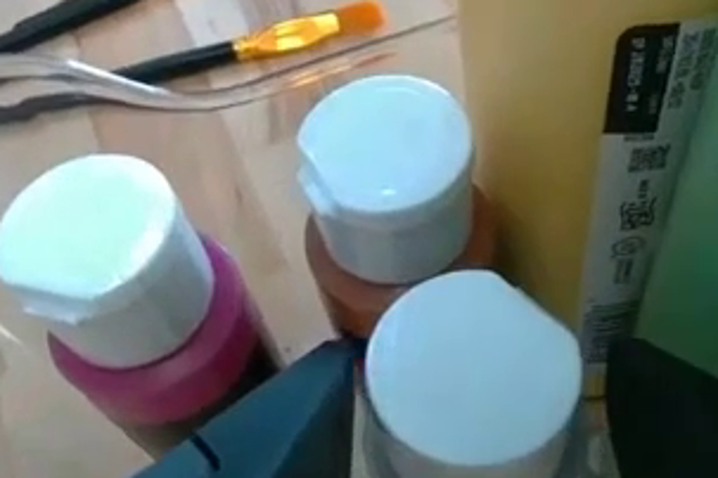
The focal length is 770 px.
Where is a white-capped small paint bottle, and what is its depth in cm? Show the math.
Location: (472, 358)
Edge pixels: (366, 444), (584, 444)
Apparent size = 584 - 366 = 218 px
Real size ~ 3.0 cm
Distance = focal length * real size / apparent size = 770 * 3.0 / 218 = 10.6 cm
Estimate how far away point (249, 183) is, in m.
0.246
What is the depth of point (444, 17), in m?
0.282
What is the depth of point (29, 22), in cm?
29.4
